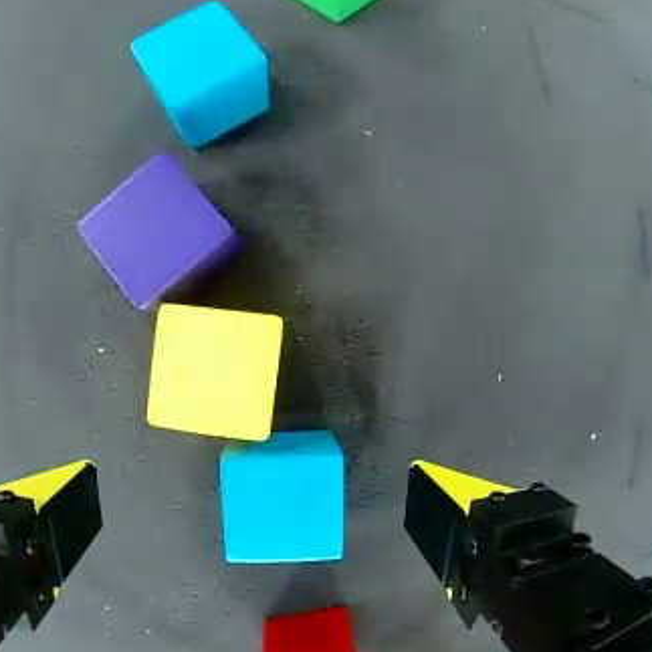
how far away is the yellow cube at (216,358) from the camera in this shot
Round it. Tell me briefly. Roughly 10 cm.
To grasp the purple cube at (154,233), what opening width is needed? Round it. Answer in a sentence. It's about 3 cm across.
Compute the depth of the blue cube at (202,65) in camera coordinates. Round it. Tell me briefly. Maybe 10 cm.
